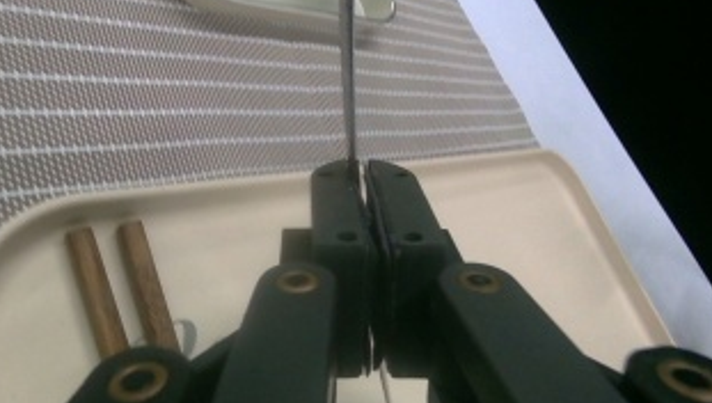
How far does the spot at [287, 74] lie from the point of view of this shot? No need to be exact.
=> 22 cm
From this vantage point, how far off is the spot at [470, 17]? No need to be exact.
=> 42 cm
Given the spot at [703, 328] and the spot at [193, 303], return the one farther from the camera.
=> the spot at [703, 328]
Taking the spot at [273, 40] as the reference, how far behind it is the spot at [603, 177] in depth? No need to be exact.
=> 23 cm
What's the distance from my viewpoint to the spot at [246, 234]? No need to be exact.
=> 17 cm
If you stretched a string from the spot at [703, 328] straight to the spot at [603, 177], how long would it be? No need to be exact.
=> 15 cm
